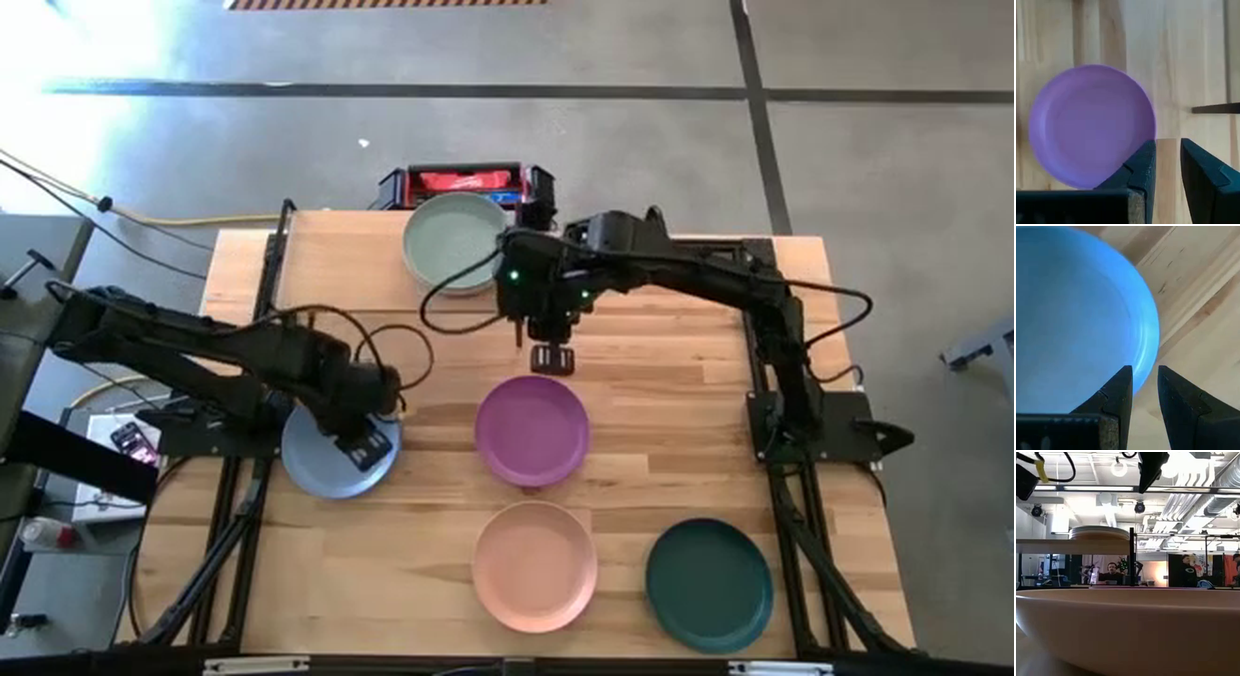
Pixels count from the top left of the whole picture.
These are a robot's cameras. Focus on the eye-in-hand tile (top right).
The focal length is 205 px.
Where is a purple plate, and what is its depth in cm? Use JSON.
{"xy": [1092, 125], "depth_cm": 34.0}
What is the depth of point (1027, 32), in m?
0.33
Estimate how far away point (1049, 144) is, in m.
0.33
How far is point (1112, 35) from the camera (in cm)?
34.3
